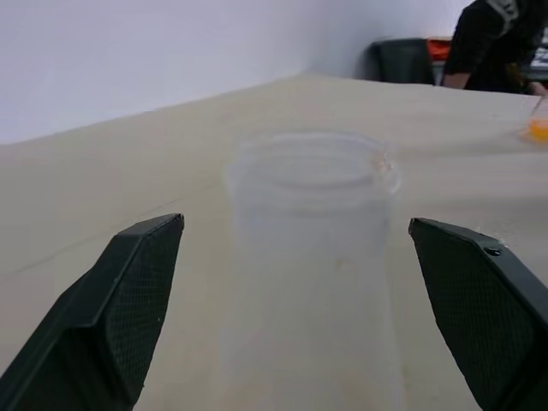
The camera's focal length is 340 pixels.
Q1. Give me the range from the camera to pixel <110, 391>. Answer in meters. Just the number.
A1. 0.063

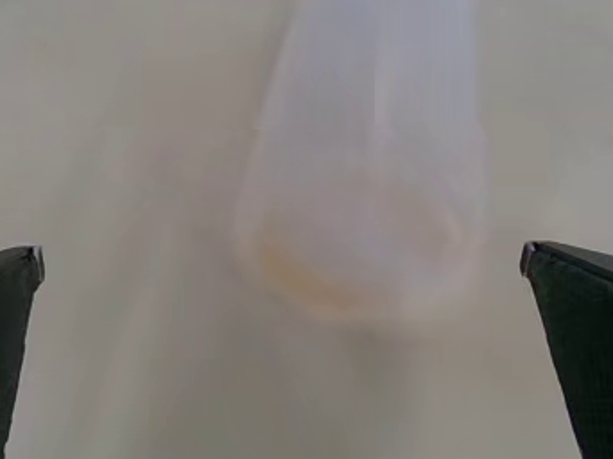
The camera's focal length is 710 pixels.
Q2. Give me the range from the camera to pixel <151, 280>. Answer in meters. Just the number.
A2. 0.231

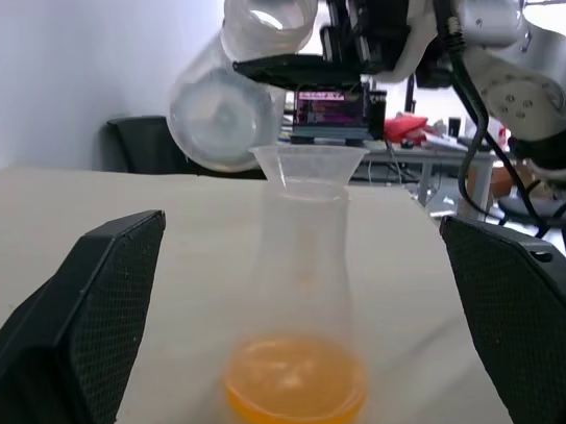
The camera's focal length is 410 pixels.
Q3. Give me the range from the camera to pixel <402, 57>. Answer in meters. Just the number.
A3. 0.248

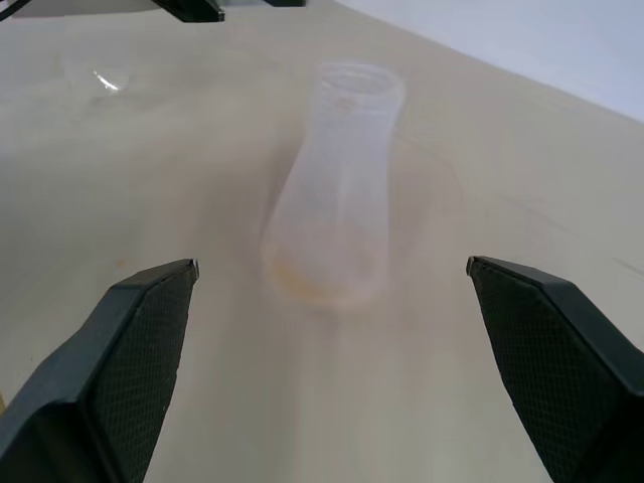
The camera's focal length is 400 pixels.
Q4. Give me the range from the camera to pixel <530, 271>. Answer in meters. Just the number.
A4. 0.081

